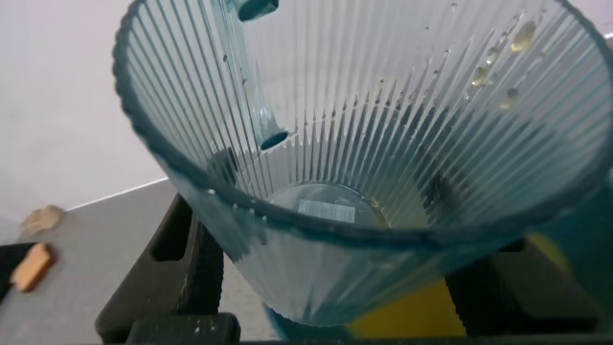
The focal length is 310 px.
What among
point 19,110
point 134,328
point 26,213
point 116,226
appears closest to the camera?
point 134,328

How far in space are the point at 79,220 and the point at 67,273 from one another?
0.560ft

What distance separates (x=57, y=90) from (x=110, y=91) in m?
0.087

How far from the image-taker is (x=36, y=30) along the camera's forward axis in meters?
0.425

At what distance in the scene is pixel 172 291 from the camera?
0.070 metres

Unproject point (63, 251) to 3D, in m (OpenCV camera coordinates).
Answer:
(-0.556, 0.188, 0.719)

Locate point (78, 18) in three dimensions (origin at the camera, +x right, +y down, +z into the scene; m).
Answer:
(-0.296, -0.204, 0.409)

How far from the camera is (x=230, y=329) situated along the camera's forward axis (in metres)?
0.061

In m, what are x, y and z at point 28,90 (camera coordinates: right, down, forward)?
(-0.448, -0.133, 0.504)

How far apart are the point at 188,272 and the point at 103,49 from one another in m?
0.489

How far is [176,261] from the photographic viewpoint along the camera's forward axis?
0.076m

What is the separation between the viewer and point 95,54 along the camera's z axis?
445mm

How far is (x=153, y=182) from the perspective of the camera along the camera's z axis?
0.670 metres

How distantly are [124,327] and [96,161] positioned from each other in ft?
2.299

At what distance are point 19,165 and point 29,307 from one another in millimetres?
308

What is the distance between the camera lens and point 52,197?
0.776 metres

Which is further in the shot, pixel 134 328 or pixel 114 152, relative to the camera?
pixel 114 152

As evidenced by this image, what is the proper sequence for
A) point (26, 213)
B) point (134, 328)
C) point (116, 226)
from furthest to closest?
point (26, 213) → point (116, 226) → point (134, 328)

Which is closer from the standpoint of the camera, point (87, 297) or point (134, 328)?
point (134, 328)

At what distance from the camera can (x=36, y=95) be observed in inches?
20.07

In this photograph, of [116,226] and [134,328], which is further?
[116,226]

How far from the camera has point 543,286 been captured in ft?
0.226

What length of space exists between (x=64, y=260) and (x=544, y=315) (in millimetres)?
879
